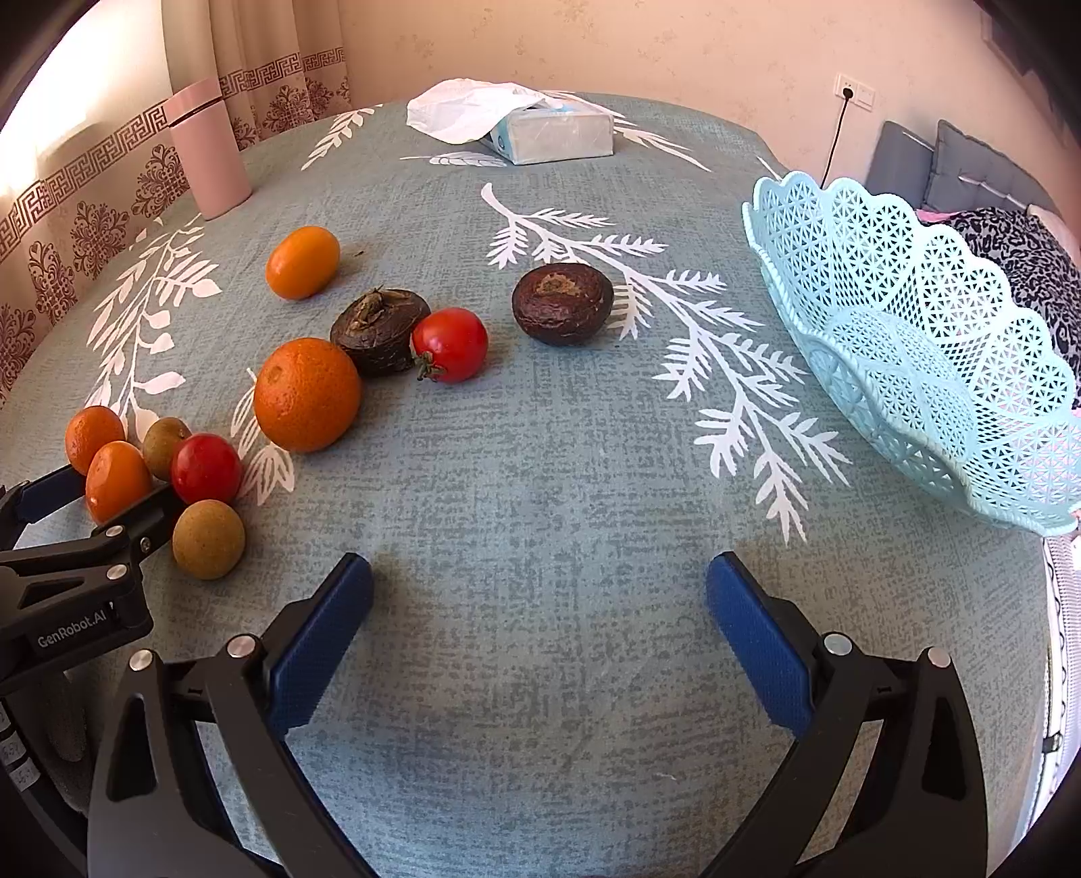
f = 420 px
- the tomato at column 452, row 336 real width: 26 millimeters
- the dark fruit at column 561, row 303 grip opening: 38 millimeters
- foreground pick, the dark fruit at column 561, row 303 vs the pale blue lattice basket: The dark fruit
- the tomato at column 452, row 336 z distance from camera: 137 millimeters
